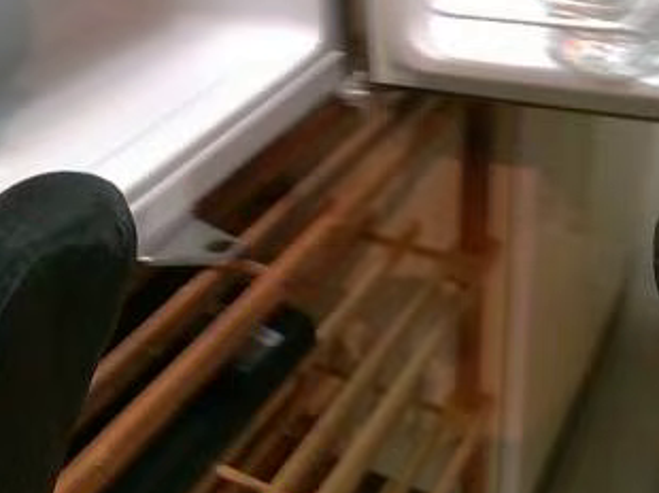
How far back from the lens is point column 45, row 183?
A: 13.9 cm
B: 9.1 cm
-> B
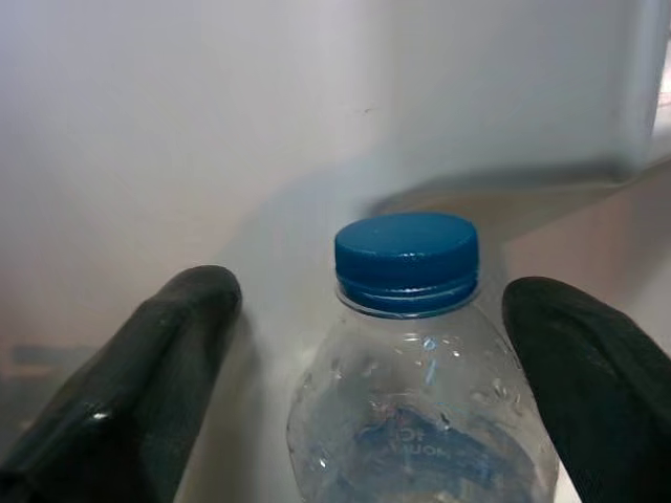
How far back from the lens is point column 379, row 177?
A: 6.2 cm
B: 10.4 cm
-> B
